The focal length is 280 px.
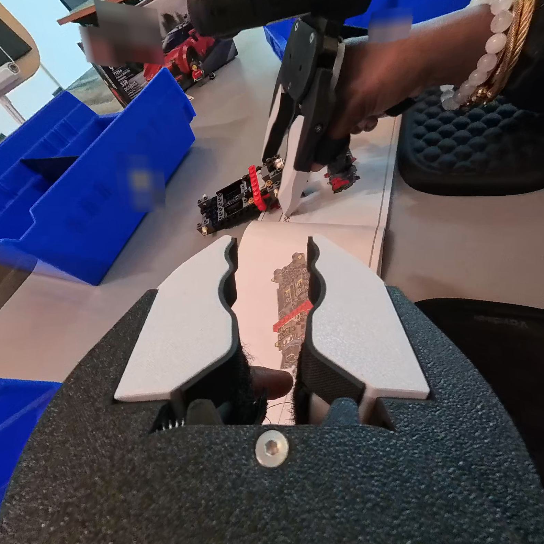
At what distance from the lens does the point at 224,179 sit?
35.5 centimetres

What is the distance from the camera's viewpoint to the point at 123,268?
0.321 meters

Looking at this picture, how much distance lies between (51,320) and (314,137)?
333 millimetres

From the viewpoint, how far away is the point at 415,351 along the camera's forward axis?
0.073m

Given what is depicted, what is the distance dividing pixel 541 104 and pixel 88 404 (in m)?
0.310

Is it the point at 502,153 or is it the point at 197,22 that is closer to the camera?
the point at 197,22

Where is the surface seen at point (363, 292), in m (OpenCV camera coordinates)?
(0.030, 0.006, 0.091)

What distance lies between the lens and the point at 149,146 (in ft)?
1.123

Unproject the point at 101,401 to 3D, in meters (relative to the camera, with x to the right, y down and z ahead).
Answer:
(-0.038, 0.028, 0.063)

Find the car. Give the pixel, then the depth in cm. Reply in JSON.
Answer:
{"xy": [228, 202], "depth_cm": 30.6}

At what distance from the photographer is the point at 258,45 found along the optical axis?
0.591 meters

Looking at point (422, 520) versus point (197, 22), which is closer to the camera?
point (422, 520)

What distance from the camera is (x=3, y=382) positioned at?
16.0cm

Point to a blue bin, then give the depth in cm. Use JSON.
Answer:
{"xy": [86, 177], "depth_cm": 27.6}

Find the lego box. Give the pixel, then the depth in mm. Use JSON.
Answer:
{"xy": [186, 48], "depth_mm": 530}

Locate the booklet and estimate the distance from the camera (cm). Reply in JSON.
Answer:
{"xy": [336, 219], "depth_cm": 25.8}

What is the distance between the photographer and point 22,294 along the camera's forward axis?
0.354 meters

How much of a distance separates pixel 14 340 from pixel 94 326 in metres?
0.108

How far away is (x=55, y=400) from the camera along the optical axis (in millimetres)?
64

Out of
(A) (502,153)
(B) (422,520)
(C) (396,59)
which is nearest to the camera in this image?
(B) (422,520)

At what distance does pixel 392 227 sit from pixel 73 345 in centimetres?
32.3
